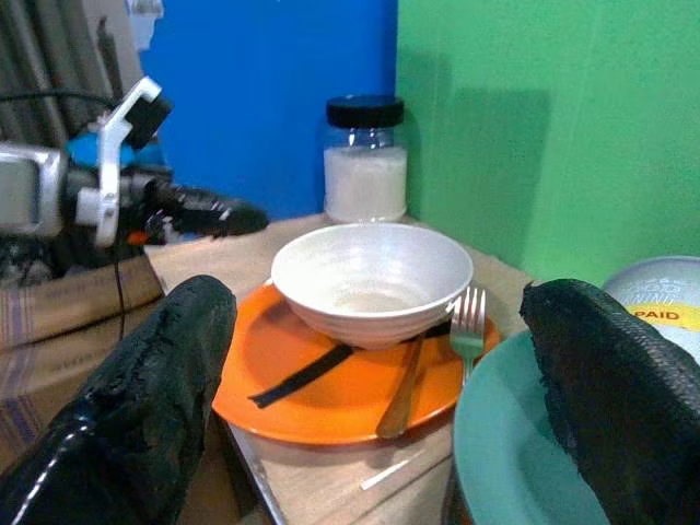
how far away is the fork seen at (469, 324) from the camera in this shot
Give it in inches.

It's 13.1 inches away.

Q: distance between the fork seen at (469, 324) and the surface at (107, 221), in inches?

Estimated: 10.3 inches.

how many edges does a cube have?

12 edges

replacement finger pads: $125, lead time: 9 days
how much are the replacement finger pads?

$125

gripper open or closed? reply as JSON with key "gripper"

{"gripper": "open"}

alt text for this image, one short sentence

A white bowl sits on an orange plate beside a fork, with a black-lidded jar behind it.

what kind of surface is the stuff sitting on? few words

a light wood-look tabletop

